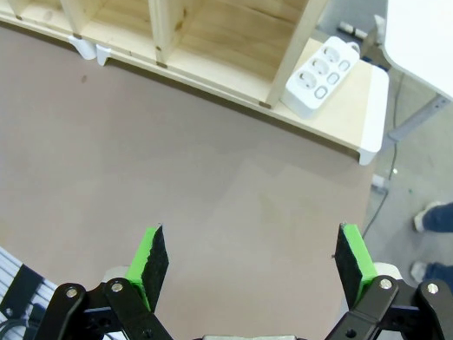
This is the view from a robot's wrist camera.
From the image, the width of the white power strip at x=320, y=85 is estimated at 7.0 centimetres.
